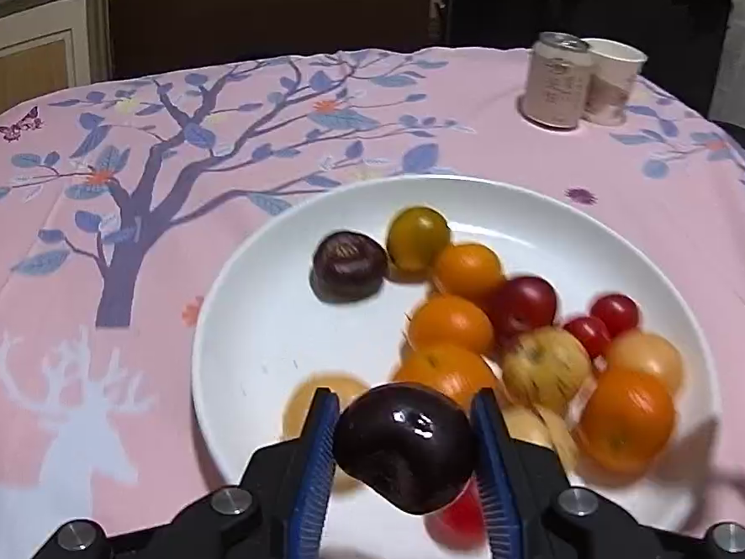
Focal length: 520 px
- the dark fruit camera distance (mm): 103
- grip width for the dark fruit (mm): 31
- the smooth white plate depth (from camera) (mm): 255
